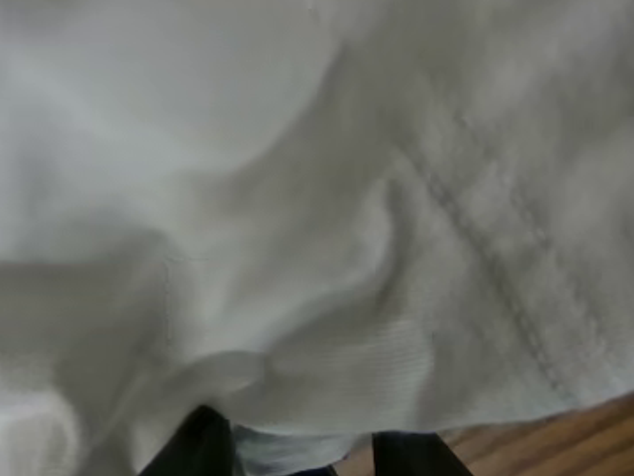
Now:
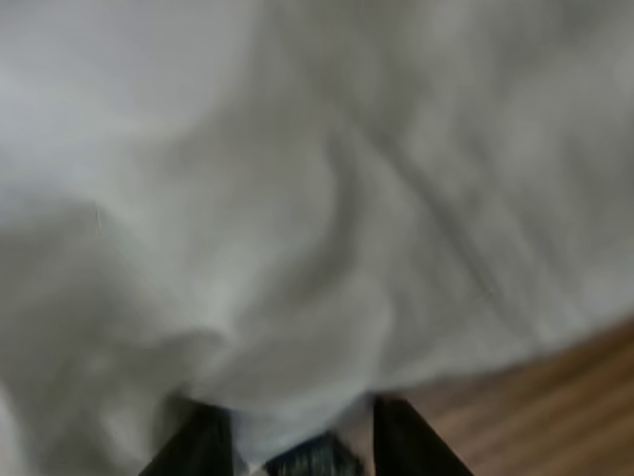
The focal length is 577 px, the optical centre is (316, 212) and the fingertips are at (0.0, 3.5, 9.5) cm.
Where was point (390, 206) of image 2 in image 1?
[444, 257]
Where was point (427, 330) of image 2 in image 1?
[467, 380]
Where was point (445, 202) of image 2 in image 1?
[498, 259]
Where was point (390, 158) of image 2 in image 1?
[449, 212]
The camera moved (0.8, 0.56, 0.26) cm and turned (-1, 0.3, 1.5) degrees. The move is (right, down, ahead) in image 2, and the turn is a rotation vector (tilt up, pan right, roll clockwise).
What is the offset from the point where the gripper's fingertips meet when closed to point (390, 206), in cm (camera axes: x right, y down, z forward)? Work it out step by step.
Match in image 1: (444, 257)
Lens distortion: small
With the camera's turn undone = (444, 257) rotated by (1, -0.3, -1.5) degrees = (442, 244)
Shift in x = 442 − 390 = 52 px
Pixels from centre = 442 − 316 = 126 px
Depth = (focal length × move right − pixels from centre × move ahead) / shift = (577 × 0.8 − 126 × 0.26) / 52 = (461.6 − 32.76) / 52 = 428.84 / 52 = 8.2 cm
Right of the camera = (x − centre x) × depth / focal length = (390 − 316) × 8.2 / 577 = 1.1 cm
Down from the camera = (y − centre y) × depth / focal length = (206 − 212) × 8.2 / 577 = -0.1 cm
Offset = (right, down, depth) − fingertips = (1.1, -0.1, 8.2) − (0.0, 3.5, 9.5) = (1.1, -3.6, -1.3) cm
Between the fingers? no
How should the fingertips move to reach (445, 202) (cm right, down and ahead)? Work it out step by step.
Match in image 1: (498, 259)
Lens distortion: small
With the camera's turn undone = (498, 259) rotated by (1, -0.3, -1.5) degrees = (496, 244)
Shift in x = 496 − 445 = 51 px
Pixels from centre = 496 − 316 = 180 px
Depth = (focal length × move right − pixels from centre × move ahead) / shift = (577 × 0.8 − 180 × 0.26) / 51 = (461.6 − 46.8) / 51 = 414.8 / 51 = 8.1 cm
Right of the camera = (x − centre x) × depth / focal length = (445 − 316) × 8.1 / 577 = 1.8 cm
Down from the camera = (y − centre y) × depth / focal length = (202 − 212) × 8.1 / 577 = -0.1 cm
Offset = (right, down, depth) − fingertips = (1.8, -0.1, 8.1) − (0.0, 3.5, 9.5) = (1.8, -3.6, -1.4) cm
Between the fingers? no
